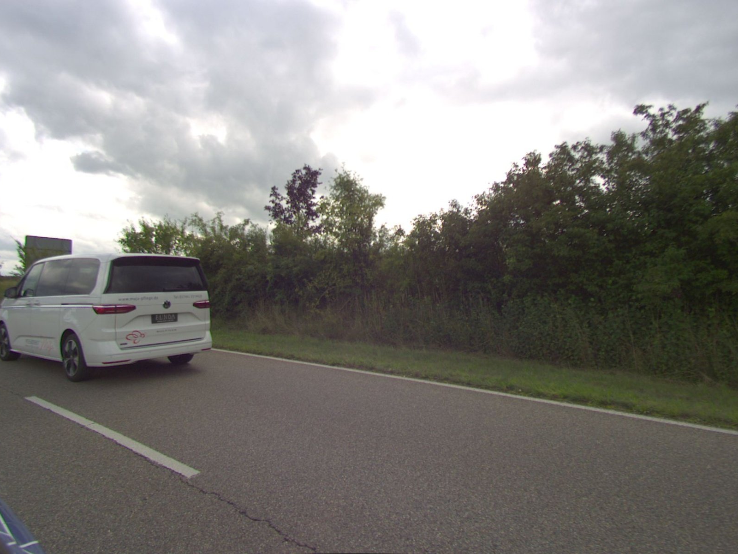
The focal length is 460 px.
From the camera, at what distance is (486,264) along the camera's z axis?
10.1 metres

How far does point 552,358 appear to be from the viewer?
8.15m

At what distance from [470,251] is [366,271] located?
9.78 ft

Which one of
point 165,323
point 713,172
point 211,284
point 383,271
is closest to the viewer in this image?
point 165,323

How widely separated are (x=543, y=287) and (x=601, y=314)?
1184 millimetres

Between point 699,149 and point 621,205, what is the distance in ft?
4.98

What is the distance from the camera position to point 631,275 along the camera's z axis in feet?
29.8

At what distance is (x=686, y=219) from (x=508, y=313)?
357cm

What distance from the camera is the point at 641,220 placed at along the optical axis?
28.0 feet

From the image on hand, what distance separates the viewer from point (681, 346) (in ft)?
24.5

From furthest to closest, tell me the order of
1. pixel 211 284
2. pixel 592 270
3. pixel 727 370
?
pixel 592 270, pixel 727 370, pixel 211 284

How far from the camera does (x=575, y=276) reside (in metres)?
8.99

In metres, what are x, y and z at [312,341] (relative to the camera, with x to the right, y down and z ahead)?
(-1.36, 1.51, 11.03)

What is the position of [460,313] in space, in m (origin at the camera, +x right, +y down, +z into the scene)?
(2.07, 0.81, 10.58)

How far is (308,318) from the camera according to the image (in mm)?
12629

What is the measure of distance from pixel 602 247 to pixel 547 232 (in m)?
1.38

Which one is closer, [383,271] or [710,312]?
[710,312]

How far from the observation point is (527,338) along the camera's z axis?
866cm

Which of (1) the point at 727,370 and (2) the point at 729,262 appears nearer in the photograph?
(1) the point at 727,370

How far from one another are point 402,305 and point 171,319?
694 centimetres

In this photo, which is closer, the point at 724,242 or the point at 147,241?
the point at 724,242

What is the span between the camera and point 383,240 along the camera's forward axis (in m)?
12.7

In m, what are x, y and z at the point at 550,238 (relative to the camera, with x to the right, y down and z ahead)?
(3.63, -0.75, 9.35)
